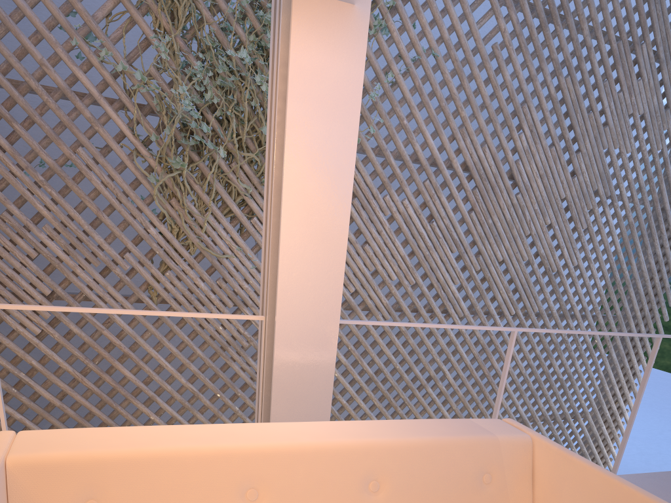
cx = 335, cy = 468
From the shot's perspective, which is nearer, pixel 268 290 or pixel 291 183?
pixel 291 183

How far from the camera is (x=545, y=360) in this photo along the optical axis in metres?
3.88

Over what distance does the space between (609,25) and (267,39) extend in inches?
80.5

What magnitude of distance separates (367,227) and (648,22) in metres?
3.48

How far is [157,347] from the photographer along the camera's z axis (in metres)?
2.66

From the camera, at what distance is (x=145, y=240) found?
240cm

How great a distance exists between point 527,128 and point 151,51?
7.49 feet

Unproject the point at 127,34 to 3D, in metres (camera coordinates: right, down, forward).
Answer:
(-1.23, -2.57, 3.19)

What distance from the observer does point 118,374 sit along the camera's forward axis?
3.95m

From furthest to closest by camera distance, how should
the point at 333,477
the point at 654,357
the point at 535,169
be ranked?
the point at 535,169
the point at 654,357
the point at 333,477

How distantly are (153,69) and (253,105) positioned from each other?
1.36ft

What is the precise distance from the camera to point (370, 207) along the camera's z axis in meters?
2.79

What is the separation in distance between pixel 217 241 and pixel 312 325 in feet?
5.23

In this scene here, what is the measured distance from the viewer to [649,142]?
11.3 feet

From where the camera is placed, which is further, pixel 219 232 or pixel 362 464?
pixel 219 232

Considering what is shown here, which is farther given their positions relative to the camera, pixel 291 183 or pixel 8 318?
pixel 8 318

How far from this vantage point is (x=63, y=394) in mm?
2552

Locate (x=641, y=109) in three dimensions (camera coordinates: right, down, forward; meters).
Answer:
(1.87, -2.19, 3.29)

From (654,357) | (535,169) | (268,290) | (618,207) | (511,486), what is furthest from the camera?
(618,207)

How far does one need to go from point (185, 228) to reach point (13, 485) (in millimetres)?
2010

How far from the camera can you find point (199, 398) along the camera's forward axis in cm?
280

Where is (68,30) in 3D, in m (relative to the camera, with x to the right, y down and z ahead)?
(-0.99, -1.63, 2.01)

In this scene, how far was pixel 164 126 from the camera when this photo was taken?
2305 mm
